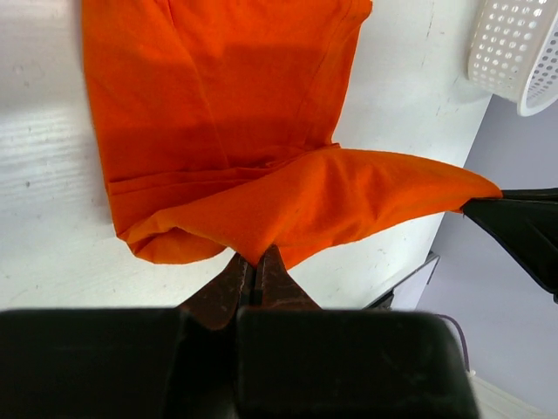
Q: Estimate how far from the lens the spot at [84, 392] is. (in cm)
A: About 3.0cm from the camera.
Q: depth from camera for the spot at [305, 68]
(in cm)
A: It's about 27.1cm away.
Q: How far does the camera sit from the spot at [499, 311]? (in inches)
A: About 29.6in from the camera.
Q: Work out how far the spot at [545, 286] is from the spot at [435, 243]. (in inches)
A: That's roughly 24.4in.
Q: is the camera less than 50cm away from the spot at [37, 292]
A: Yes
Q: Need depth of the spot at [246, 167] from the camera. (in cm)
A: Its depth is about 26.9cm.
